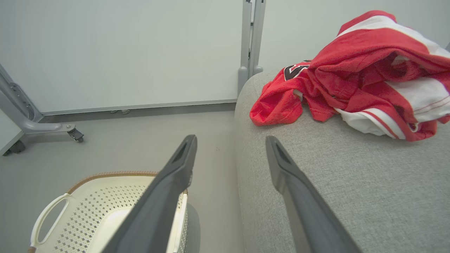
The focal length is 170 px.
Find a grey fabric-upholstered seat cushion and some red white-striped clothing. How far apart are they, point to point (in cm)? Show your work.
Grey fabric-upholstered seat cushion: pixel (378, 176), depth ≈ 18.9 cm
Red white-striped clothing: pixel (374, 79), depth ≈ 21.9 cm
Offset across the image ≈ 11.9 cm
Depth offset = 21.9 - 18.9 = 3.0 cm
Distance = sqrt(offset across the image^2 + depth offset^2) = sqrt(11.9^2 + 3.0^2) = 12.3 cm
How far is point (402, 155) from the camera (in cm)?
20.2
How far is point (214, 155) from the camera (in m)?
0.661
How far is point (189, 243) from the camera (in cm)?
44.3
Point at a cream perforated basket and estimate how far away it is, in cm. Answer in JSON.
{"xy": [102, 198], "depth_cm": 46.0}
